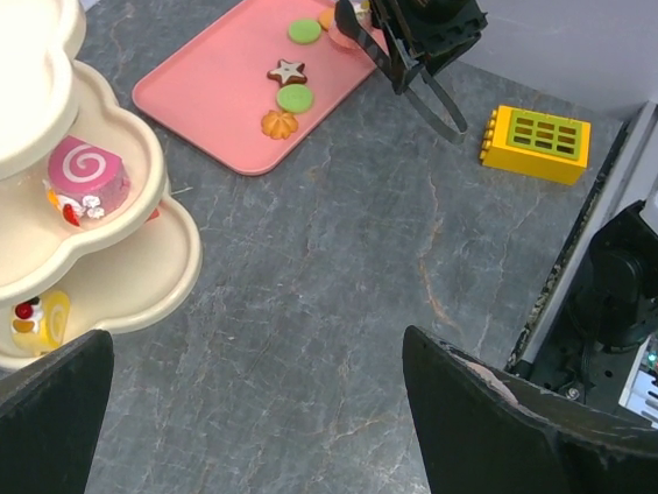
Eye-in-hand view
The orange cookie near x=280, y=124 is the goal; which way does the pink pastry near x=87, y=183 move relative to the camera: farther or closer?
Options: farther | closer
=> farther
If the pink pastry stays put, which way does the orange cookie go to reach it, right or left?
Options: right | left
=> left
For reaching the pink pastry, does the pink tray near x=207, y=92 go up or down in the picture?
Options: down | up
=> down
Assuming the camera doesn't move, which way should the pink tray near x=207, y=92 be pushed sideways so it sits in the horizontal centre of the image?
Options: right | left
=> right
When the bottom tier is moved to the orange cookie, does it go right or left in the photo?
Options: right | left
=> right
